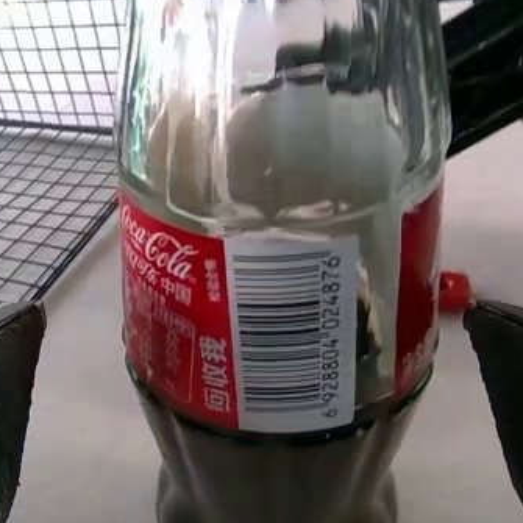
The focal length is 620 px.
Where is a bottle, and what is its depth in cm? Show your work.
Location: (286, 362)
Edge pixels: (122, 269), (437, 269)
Span in the image = 437 - 122 = 315 px
Actual span ≈ 4.5 cm
Distance from the camera = focal length * actual span / span in the image = 620 * 4.5 / 315 = 8.9 cm
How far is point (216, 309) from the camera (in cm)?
8.0
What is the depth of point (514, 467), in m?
0.09
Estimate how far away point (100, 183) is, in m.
0.30
